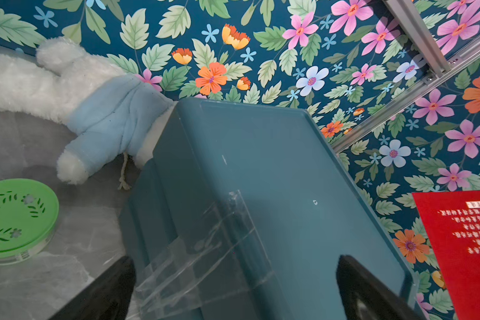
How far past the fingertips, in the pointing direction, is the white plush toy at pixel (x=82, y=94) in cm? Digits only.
20.7

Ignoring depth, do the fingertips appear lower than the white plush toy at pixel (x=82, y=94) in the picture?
yes

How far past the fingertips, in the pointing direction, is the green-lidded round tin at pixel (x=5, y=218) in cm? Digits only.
8.1

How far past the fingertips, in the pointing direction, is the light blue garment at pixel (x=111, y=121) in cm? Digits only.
19.9

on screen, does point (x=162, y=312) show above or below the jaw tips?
below

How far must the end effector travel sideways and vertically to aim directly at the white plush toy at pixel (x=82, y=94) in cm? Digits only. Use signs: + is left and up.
20.3, 2.6

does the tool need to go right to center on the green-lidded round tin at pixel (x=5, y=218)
no

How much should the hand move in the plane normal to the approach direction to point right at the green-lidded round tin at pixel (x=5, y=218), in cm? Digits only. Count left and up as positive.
21.6, -5.2

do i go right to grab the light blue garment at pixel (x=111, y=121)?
no

